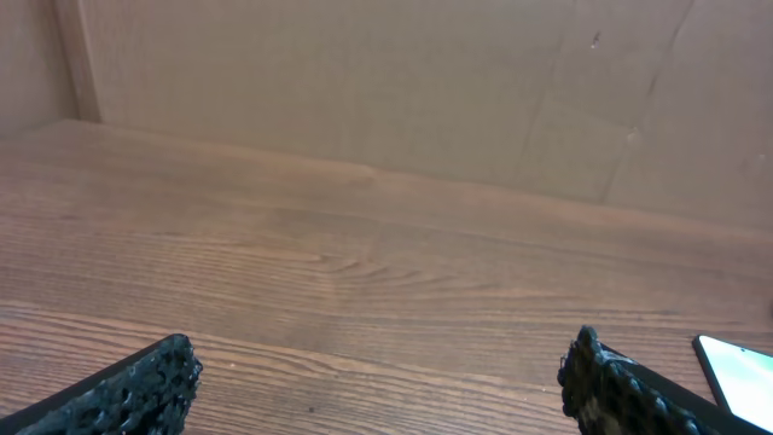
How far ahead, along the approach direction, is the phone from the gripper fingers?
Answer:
0.175 meters forward.
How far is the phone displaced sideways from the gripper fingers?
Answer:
Just about 0.302 meters to the right.
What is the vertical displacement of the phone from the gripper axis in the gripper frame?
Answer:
Offset is 0.191 meters down.
